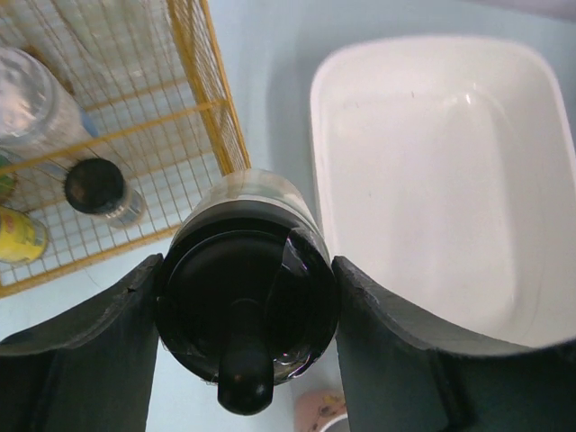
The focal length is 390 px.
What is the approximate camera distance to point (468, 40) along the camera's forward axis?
41.7 centimetres

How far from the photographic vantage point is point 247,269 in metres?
0.12

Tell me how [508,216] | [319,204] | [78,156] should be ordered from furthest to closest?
1. [508,216]
2. [319,204]
3. [78,156]

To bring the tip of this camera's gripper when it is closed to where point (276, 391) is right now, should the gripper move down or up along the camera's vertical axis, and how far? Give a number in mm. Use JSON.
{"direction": "down", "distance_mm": 168}

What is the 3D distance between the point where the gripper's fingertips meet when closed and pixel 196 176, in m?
0.28

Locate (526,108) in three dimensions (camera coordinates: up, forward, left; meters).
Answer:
(0.121, 0.456, -0.266)

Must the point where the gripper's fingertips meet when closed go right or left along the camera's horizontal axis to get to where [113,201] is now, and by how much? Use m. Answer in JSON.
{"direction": "left", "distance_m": 0.109}

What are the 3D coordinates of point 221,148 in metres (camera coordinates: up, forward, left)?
(0.068, 0.386, 0.067)

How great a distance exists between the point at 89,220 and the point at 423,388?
0.39 m

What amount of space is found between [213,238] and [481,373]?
0.270ft

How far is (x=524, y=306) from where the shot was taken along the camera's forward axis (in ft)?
1.58

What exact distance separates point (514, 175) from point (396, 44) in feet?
0.71

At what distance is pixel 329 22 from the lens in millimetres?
465

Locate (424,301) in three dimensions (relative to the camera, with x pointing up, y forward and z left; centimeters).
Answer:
(-9.9, 45.9, -15.6)

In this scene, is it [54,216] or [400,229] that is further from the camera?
[400,229]

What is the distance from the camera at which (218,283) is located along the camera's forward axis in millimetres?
118

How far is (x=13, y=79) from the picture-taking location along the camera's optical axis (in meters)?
0.21

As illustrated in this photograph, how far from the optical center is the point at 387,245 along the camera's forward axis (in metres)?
0.46

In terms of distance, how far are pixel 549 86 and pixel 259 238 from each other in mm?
445

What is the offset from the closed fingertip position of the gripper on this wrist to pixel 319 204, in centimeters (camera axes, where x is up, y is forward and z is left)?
(3.0, 21.3, -4.3)

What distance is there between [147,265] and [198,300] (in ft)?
0.08

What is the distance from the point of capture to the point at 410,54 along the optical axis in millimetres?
421

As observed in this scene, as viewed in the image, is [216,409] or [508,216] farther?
[508,216]

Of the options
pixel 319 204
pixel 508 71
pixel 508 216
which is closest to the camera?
pixel 319 204

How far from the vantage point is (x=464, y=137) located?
48.8cm

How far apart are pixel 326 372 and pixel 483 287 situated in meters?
0.21

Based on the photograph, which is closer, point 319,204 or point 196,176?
point 319,204
